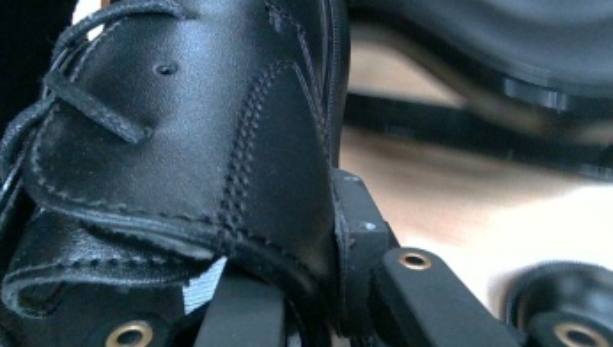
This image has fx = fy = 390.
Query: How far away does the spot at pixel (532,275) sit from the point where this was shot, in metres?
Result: Roughly 0.208 metres from the viewpoint.
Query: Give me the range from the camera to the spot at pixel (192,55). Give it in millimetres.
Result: Its depth is about 85 millimetres.
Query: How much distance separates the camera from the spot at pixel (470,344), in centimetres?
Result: I'd say 5.4 centimetres.
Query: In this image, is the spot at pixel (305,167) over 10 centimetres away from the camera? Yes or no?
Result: No
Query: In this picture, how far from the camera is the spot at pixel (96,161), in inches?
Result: I'd say 2.7 inches.
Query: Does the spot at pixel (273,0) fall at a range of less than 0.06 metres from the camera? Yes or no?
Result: No
